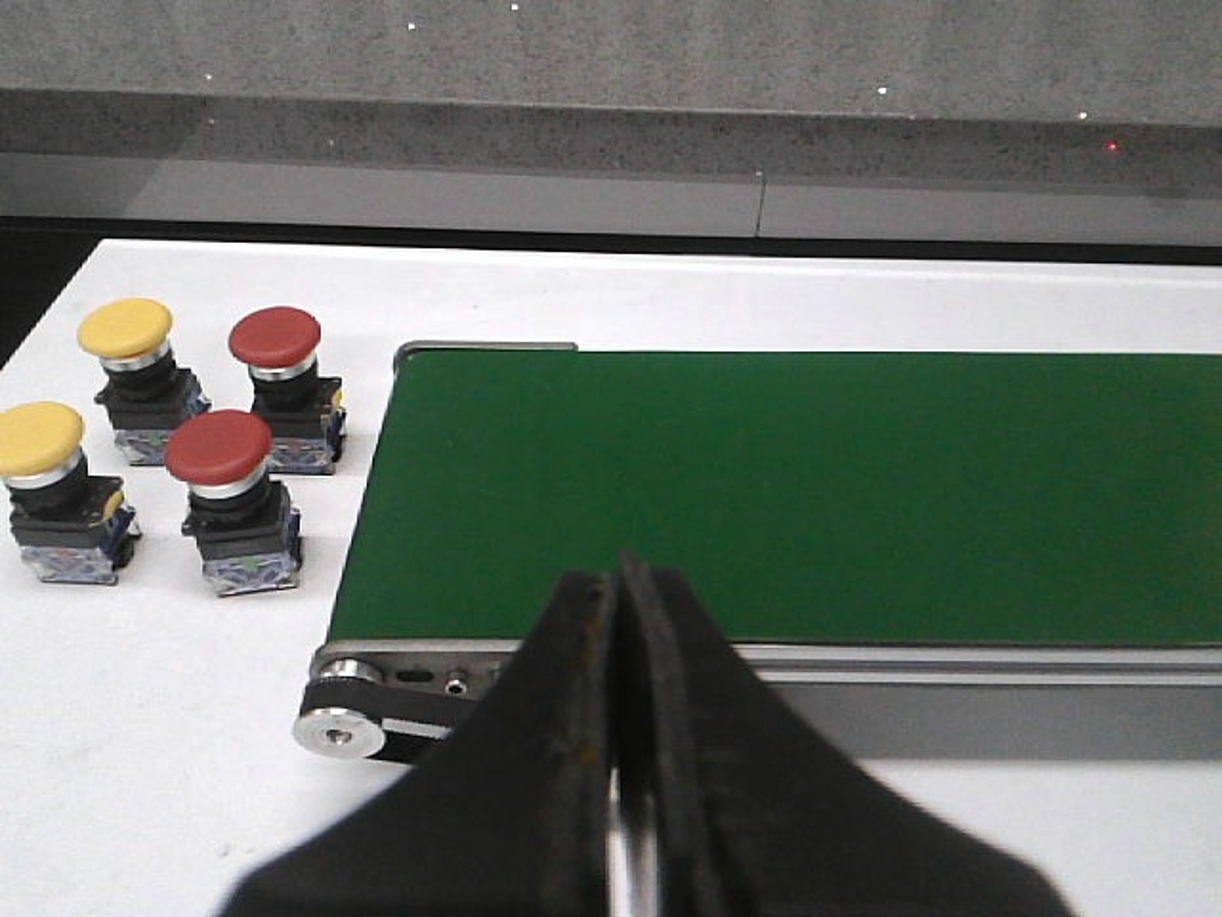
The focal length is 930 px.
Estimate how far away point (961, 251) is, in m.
0.595
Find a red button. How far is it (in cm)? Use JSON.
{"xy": [273, 339], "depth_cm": 40.1}
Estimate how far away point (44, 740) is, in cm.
34.3
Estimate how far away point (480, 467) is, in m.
0.357
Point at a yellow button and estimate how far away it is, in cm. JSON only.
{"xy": [125, 329], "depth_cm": 40.4}
